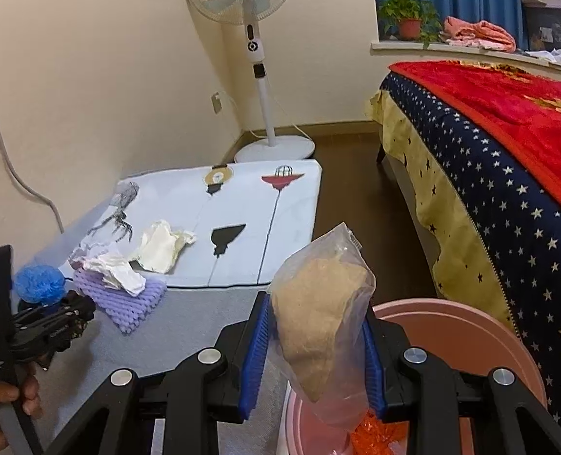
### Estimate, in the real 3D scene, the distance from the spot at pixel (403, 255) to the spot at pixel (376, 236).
About 4.4 inches.

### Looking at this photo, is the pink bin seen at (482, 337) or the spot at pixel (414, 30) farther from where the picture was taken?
The spot at pixel (414, 30).

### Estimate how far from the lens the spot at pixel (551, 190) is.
About 8.0 inches.

